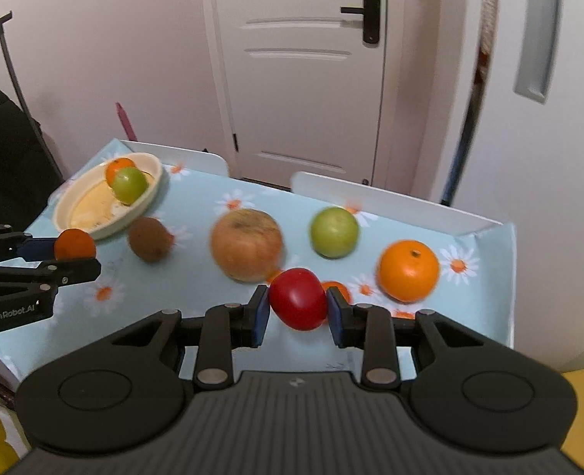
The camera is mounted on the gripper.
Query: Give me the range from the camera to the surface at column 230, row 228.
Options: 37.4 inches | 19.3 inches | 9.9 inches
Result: 9.9 inches
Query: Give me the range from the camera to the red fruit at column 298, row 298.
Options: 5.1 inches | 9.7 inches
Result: 5.1 inches
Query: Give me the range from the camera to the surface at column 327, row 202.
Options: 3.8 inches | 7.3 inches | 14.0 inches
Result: 14.0 inches
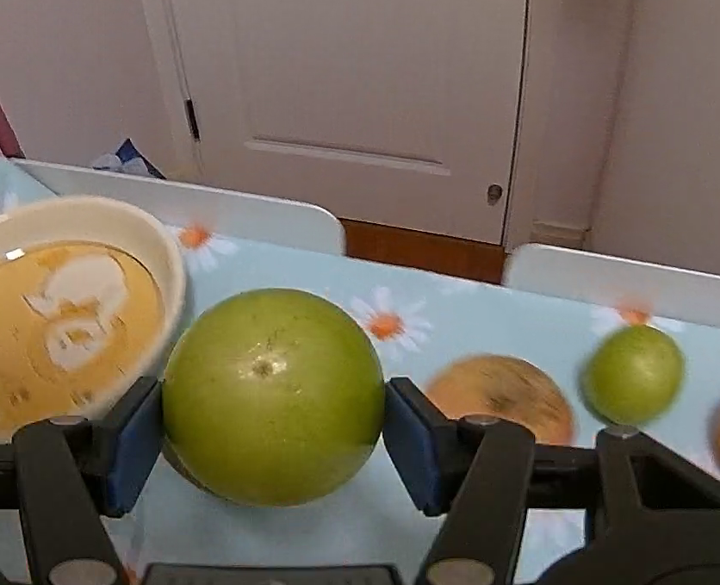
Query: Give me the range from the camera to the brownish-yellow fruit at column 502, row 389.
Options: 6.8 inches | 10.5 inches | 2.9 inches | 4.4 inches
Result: 10.5 inches
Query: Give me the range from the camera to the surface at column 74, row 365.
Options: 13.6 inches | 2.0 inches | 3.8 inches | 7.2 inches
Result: 13.6 inches
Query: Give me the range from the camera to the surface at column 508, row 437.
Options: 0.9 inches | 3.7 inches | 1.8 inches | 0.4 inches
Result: 3.7 inches
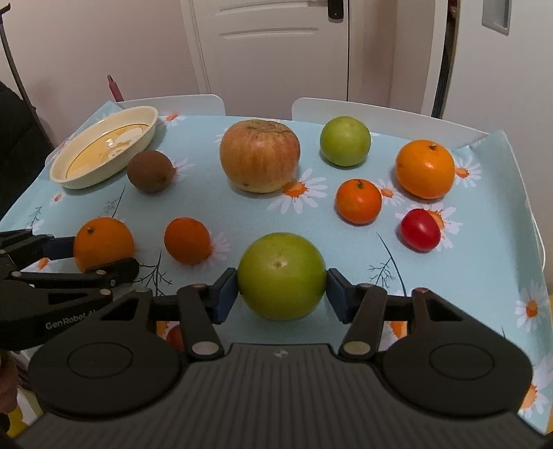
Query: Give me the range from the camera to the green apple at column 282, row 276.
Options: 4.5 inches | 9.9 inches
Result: 4.5 inches
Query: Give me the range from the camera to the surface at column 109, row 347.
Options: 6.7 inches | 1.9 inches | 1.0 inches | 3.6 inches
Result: 1.9 inches
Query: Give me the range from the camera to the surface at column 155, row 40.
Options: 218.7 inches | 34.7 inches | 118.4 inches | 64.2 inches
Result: 34.7 inches
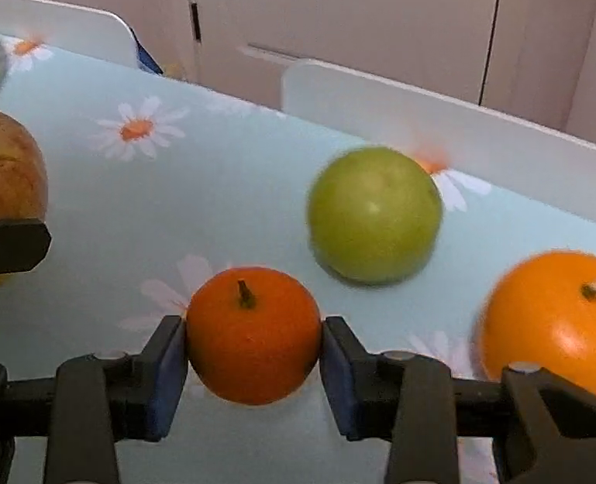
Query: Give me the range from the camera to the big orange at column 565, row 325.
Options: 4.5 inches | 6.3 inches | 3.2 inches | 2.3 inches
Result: 6.3 inches
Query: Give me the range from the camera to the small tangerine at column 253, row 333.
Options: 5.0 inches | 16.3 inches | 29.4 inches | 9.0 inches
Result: 5.0 inches
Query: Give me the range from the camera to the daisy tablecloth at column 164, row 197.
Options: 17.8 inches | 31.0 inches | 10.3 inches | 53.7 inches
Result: 10.3 inches
